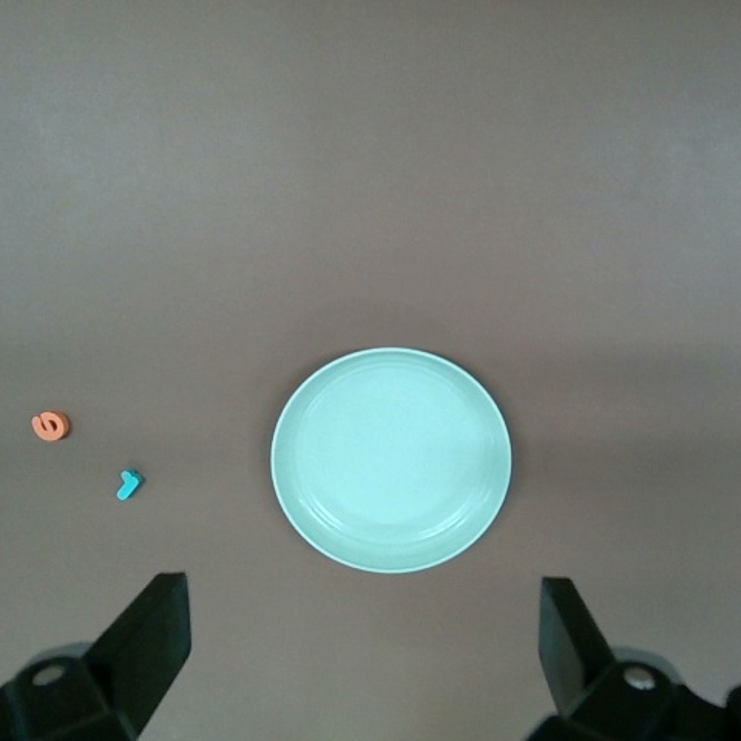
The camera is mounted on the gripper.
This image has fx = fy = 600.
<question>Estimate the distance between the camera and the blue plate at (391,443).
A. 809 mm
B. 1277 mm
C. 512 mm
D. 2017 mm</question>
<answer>C</answer>
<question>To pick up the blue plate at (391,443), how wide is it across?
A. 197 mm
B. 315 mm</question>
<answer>A</answer>
